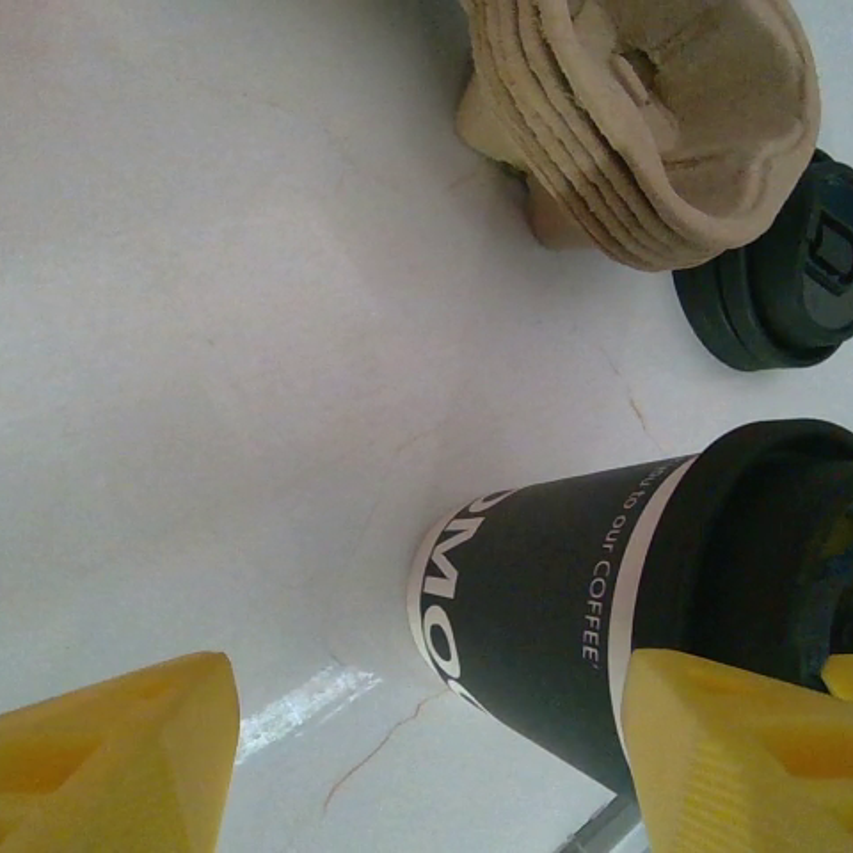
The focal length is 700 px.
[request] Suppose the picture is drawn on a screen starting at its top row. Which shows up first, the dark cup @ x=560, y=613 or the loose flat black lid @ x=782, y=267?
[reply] the loose flat black lid
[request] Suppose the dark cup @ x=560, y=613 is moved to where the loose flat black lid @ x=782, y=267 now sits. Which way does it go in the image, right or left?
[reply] right
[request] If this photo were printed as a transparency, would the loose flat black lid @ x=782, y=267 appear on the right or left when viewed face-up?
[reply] right
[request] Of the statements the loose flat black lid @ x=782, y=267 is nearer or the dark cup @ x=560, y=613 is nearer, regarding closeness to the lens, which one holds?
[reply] the dark cup is nearer
